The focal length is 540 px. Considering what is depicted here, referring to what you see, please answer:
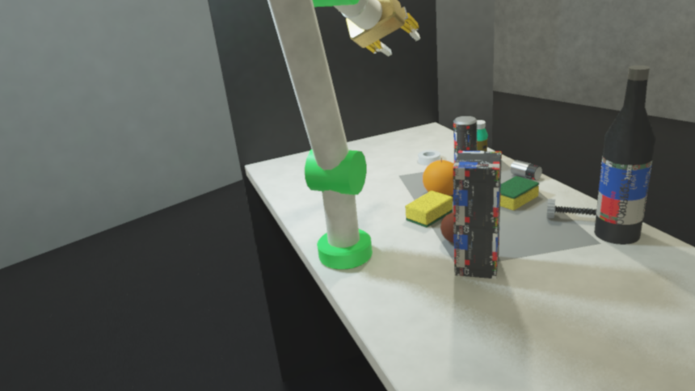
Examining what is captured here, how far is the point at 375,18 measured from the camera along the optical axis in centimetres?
102.5

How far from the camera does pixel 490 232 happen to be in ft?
2.80

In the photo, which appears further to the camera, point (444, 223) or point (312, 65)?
point (444, 223)

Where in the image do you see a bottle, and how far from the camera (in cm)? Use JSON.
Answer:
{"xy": [626, 166], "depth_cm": 88.4}

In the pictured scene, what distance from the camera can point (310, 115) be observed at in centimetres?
82.9

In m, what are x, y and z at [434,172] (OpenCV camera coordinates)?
(0.184, -0.049, 1.144)

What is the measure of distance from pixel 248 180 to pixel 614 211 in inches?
36.50

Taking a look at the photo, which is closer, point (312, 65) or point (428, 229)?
point (312, 65)

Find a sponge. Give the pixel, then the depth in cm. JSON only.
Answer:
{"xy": [428, 208], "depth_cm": 106.2}

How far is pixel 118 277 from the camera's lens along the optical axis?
8.218ft

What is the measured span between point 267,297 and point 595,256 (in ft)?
3.32

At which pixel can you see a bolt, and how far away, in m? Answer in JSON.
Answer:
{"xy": [567, 210], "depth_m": 1.031}

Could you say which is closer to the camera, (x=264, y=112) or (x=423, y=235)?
(x=423, y=235)

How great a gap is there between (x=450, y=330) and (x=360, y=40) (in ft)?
1.95

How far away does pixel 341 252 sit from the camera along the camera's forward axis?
94.4 centimetres

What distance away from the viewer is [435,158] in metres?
1.35

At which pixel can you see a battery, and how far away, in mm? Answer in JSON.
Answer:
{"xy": [526, 170], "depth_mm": 1210}

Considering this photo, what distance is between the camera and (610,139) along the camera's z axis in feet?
2.92

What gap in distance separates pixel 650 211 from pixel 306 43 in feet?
7.83

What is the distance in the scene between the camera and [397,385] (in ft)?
2.29

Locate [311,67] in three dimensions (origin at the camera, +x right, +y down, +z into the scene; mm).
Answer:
(-51, -183, 777)
